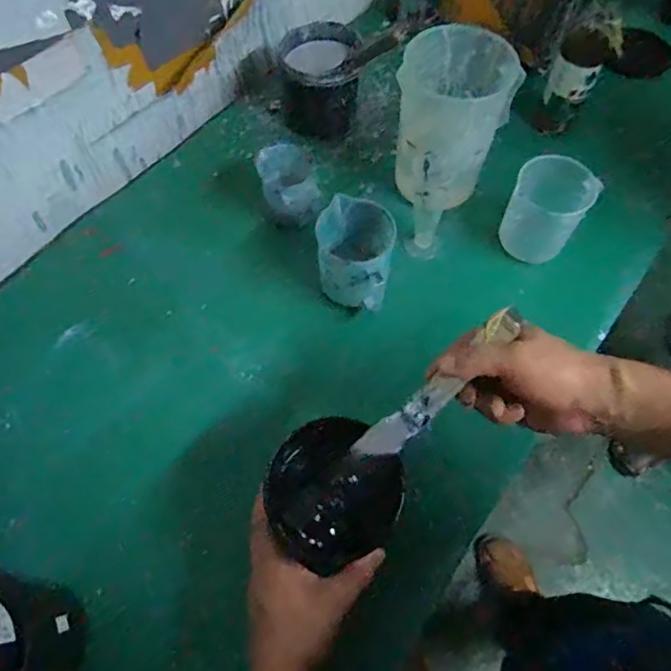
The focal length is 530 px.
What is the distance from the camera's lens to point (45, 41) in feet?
1.952

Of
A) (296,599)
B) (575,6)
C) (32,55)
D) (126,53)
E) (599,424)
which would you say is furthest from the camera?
(575,6)

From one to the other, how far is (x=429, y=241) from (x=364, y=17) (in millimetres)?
542

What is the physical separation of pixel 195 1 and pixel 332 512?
2.258ft

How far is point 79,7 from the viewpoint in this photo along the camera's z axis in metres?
0.602

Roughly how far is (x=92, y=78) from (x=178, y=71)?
138 mm

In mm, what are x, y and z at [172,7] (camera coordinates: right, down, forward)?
(-218, -439, 693)

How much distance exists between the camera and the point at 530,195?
67.6 cm

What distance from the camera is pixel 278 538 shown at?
46.7cm

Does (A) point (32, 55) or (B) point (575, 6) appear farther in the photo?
(B) point (575, 6)

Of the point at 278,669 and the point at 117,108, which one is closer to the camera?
the point at 278,669

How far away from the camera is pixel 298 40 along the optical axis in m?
0.768

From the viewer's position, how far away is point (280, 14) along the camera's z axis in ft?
2.754

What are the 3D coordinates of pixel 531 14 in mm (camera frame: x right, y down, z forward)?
(317, -519, 829)

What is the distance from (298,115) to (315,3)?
0.697ft

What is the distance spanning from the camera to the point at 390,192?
776 mm

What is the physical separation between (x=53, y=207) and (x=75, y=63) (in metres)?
0.200

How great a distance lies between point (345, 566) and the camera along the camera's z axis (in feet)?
1.536

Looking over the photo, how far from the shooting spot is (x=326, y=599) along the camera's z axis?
45.6 cm

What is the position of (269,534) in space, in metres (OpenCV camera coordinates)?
(-0.057, 0.172, 0.467)

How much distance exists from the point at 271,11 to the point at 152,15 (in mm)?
226

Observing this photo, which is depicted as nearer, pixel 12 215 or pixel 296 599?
pixel 296 599

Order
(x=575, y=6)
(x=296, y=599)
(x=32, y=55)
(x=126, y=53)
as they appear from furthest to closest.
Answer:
(x=575, y=6), (x=126, y=53), (x=32, y=55), (x=296, y=599)
